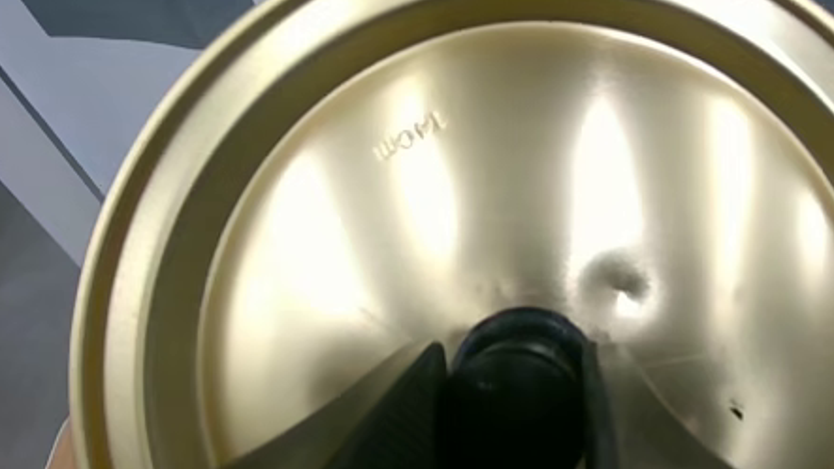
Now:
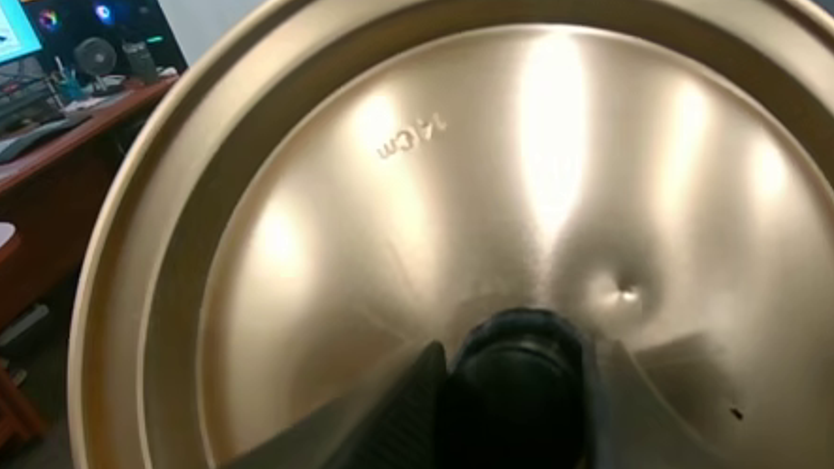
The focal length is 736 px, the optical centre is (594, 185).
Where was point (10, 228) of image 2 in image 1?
out of view
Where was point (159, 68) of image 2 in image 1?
out of view
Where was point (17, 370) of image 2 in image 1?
out of view
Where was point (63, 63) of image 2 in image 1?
out of view
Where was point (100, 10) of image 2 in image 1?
out of view
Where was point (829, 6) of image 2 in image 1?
out of view
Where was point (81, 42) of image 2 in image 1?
out of view
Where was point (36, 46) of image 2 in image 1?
out of view
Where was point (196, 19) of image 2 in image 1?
out of view
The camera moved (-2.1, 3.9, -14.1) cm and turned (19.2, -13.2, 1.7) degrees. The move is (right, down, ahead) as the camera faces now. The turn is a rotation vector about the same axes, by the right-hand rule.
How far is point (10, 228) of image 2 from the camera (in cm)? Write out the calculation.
In image 1: out of view, so can't triangulate
Depth ≈ 179.7 cm
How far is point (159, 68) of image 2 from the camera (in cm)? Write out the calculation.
In image 1: out of view, so can't triangulate
Depth ≈ 338.0 cm
